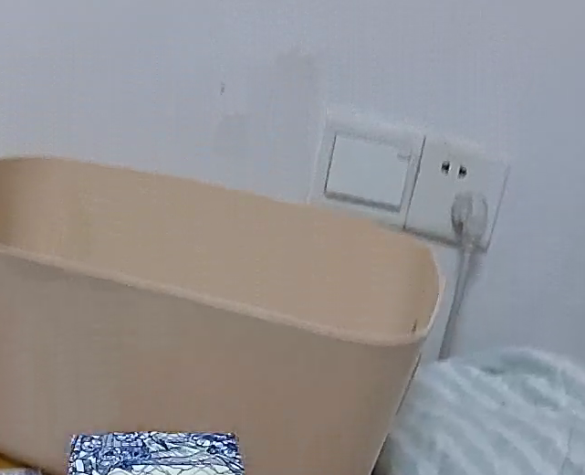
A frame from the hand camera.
- depth of the spot at x=171, y=402: 0.262 m.
- the spot at x=269, y=327 camera range: 0.243 m.
- the spot at x=359, y=81 observed depth: 0.562 m.
- the spot at x=164, y=140 observed depth: 0.554 m.
- camera range to the spot at x=263, y=401: 0.254 m.
- the spot at x=321, y=390 → the spot at x=269, y=327 length: 0.032 m.
- the spot at x=321, y=390 depth estimate: 0.250 m.
